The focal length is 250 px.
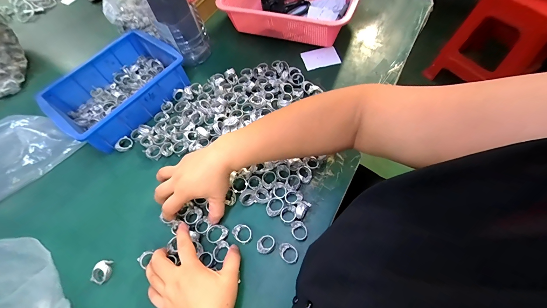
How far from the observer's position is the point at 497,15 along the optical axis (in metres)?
0.95

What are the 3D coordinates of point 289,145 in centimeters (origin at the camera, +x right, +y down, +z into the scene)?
(2.1, -1.2, 33.7)

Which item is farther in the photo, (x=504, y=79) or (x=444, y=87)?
(x=444, y=87)

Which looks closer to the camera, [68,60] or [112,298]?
[112,298]

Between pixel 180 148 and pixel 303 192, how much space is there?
0.24 metres

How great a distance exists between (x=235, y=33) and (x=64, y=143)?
429 mm

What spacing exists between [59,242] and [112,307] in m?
0.13

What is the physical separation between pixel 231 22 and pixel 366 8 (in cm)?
34.6

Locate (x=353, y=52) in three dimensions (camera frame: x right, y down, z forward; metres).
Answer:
(0.175, -0.224, 0.549)

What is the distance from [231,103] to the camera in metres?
0.50

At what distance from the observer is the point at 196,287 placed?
1.003 ft

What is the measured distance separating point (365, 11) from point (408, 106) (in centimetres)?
48.7

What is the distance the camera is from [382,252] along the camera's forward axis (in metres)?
0.20

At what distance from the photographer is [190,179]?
1.131 ft

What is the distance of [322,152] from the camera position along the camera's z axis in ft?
1.11

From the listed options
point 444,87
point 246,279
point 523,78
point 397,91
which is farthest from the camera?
point 246,279

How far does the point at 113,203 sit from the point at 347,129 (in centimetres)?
39.7

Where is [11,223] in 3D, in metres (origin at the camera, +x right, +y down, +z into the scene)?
(-0.430, 0.114, 0.410)

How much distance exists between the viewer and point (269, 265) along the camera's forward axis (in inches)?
13.85

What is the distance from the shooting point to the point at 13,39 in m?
0.60

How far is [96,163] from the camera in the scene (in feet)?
1.54

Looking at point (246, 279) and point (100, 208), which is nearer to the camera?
point (246, 279)

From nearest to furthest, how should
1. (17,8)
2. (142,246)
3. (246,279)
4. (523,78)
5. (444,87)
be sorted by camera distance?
1. (523,78)
2. (444,87)
3. (246,279)
4. (142,246)
5. (17,8)
